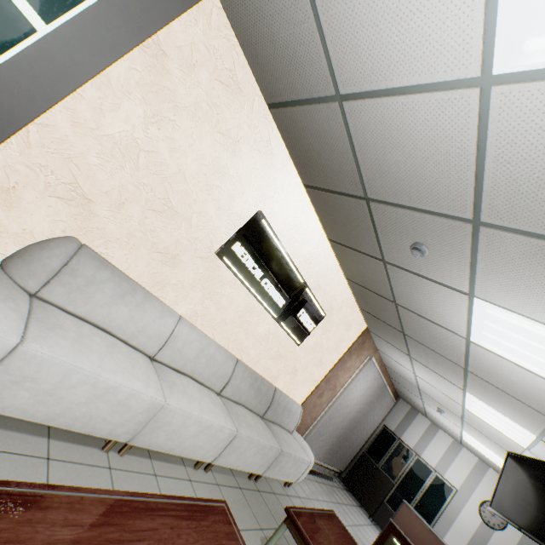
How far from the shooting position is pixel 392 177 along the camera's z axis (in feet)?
7.58

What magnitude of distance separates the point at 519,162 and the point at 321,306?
3.48 m

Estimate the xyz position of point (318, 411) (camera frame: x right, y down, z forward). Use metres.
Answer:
(1.05, 3.20, 6.27)

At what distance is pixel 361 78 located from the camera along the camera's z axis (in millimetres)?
1863

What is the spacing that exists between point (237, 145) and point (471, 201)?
2146 mm

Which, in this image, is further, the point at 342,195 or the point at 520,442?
the point at 520,442

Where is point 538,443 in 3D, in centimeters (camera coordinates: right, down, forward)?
(401, 257, 411)

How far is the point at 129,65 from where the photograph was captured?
210 cm

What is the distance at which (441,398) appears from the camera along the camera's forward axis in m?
6.02

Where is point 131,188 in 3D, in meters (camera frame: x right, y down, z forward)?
(-1.25, -0.74, 2.41)

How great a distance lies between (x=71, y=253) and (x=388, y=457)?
9669 millimetres

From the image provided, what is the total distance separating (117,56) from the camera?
79.4 inches

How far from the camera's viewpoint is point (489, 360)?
338 centimetres

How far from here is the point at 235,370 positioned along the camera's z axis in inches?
149

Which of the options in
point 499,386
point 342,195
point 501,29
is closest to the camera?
point 501,29

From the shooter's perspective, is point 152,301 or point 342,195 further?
point 342,195

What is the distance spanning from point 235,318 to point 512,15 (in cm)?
344

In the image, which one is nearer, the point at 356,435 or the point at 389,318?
the point at 389,318

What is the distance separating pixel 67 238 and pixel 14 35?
1337mm

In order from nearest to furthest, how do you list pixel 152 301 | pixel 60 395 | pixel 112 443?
pixel 60 395 → pixel 112 443 → pixel 152 301

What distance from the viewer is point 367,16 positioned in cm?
156

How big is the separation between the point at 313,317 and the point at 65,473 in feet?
11.7

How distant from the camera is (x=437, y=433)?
8398 millimetres
